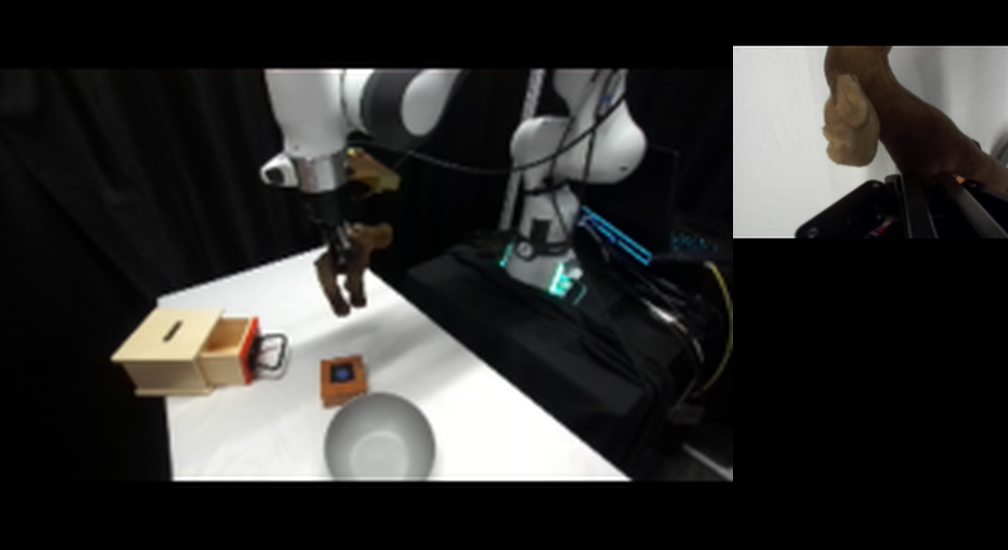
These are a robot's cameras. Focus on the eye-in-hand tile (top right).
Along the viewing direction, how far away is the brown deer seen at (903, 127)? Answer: Around 5.1 inches
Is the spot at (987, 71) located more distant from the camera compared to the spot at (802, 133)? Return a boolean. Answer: False
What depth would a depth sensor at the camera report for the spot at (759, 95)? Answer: Around 15.7 inches
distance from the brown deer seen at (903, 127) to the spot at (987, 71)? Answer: Around 11.9 inches
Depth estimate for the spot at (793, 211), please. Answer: Around 16.9 inches
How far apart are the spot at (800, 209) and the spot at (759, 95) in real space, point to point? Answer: Around 10.6 inches
